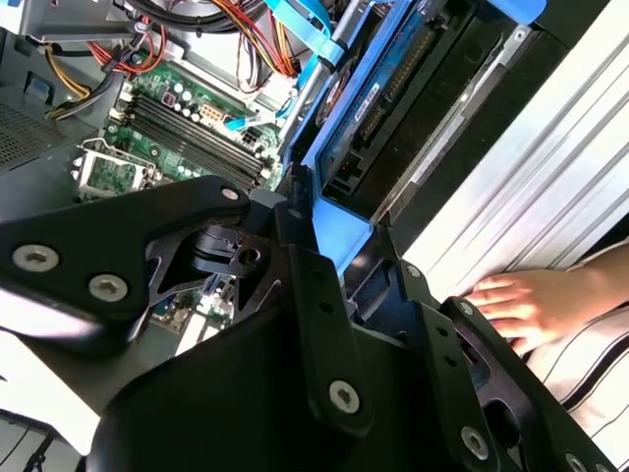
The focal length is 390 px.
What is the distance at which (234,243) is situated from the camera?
10.5 cm

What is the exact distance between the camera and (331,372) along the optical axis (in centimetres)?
6.6

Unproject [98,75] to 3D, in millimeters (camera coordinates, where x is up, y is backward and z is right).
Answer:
(148, -360, -200)

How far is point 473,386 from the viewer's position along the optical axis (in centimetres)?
8.1

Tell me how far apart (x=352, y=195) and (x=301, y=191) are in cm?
2.1

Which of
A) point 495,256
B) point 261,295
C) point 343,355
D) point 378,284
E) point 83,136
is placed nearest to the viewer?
point 343,355

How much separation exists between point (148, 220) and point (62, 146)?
317mm

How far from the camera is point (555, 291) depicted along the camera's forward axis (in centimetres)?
42.7

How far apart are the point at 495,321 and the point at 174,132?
39.3 cm

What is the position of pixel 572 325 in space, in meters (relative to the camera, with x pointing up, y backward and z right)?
(-0.102, -0.425, 0.287)

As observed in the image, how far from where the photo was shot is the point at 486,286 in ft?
1.46

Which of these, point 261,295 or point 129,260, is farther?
point 261,295

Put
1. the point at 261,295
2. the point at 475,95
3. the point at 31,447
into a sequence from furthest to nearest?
the point at 31,447 → the point at 475,95 → the point at 261,295

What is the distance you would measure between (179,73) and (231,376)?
34.8 centimetres

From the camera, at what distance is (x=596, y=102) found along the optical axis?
0.36 metres

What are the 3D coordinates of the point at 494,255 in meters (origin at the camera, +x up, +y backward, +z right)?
(-0.024, -0.442, 0.208)

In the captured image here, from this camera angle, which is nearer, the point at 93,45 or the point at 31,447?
the point at 93,45

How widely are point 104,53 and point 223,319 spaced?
1.008ft

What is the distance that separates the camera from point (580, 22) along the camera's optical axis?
0.18 meters

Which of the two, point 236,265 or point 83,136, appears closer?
point 236,265

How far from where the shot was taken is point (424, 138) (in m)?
0.13

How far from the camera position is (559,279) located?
1.426ft

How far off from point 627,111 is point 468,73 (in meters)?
0.35
